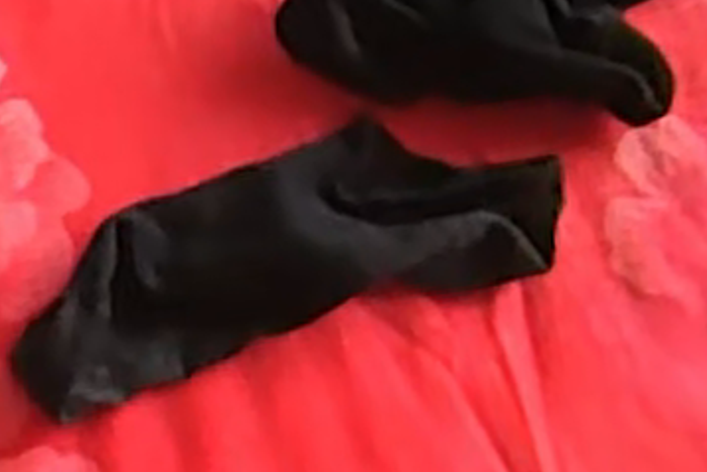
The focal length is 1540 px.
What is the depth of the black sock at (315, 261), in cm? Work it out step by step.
Edge pixels: (12, 348), (559, 174)
Actual size ≈ 20.2 cm
Size in pixels = sqrt((559 - 12)^2 + (348 - 174)^2) = 574 px
Depth = focal length * actual size / size in pixels = 1540 * 20.2 / 574 = 54.2 cm
